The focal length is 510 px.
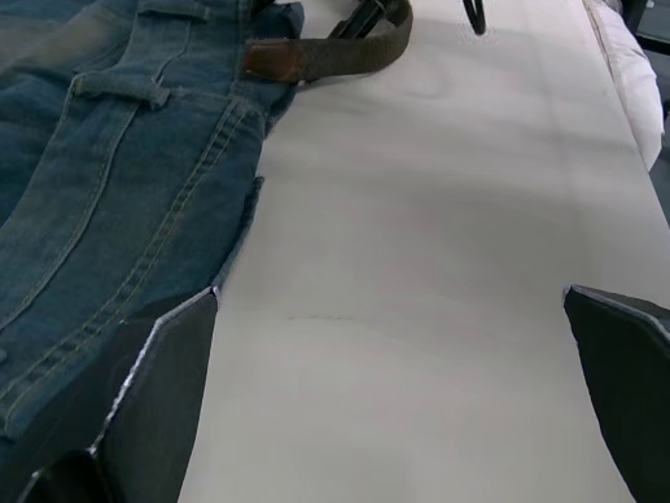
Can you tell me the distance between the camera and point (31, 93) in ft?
1.158

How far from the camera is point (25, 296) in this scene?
0.793ft

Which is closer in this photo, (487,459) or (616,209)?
(487,459)

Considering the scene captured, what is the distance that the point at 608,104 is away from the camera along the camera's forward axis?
1.273ft

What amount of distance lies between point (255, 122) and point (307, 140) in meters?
0.040

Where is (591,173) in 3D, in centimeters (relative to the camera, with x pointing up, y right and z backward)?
(5.1, 16.7, -32.8)

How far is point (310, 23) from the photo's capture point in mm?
469

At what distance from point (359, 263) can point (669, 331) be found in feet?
0.663

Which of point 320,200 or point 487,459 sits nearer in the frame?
point 487,459

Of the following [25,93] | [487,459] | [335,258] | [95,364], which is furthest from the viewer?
[25,93]

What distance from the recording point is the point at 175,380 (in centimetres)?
7.8

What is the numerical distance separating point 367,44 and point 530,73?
0.467 ft

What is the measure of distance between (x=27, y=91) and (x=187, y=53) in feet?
0.379

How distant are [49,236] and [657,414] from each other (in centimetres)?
28.3

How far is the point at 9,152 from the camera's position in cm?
31.6

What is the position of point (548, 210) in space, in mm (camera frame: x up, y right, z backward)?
(24, 127, -301)

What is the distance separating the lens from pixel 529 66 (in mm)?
431

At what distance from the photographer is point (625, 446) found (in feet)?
0.262

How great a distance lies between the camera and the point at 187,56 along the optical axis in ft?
1.319

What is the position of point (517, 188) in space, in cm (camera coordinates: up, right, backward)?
(3.9, 11.4, -31.6)

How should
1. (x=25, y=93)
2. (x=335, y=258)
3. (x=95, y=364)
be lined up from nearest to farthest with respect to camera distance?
(x=95, y=364) < (x=335, y=258) < (x=25, y=93)

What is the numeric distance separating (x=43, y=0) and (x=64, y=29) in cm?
8.0

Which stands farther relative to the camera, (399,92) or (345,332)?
(399,92)
